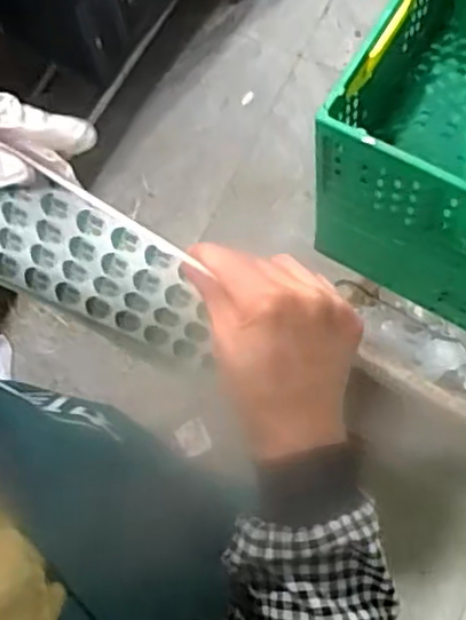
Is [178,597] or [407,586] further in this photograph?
[407,586]

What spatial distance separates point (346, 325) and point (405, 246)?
0.769 m

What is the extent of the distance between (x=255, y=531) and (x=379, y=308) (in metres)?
1.012

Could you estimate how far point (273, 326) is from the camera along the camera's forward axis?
368mm

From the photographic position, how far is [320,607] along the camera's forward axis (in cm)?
35.9

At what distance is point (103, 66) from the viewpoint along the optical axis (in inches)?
68.38

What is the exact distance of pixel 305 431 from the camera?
1.237ft

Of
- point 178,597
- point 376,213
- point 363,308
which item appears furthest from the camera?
point 363,308

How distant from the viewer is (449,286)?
45.74 inches

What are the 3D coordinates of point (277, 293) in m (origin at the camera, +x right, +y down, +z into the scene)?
(0.022, -0.008, 0.368)

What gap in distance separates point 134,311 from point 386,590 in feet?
0.763

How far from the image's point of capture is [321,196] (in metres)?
1.157

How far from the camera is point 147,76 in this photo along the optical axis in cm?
200.7

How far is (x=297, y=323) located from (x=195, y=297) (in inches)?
4.09

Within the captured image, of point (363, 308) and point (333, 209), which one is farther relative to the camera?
point (363, 308)

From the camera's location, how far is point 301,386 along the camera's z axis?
1.233 feet

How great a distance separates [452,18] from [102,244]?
3.275 ft

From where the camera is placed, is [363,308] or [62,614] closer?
[62,614]

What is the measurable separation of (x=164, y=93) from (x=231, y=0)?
28.7 centimetres

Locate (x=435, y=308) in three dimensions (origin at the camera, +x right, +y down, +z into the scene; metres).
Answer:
(0.344, -0.002, 1.260)

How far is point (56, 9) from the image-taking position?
1666 millimetres

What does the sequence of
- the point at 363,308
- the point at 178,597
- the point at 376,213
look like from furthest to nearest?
the point at 363,308
the point at 376,213
the point at 178,597

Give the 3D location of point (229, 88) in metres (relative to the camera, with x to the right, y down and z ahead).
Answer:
(-0.006, -0.568, 1.972)
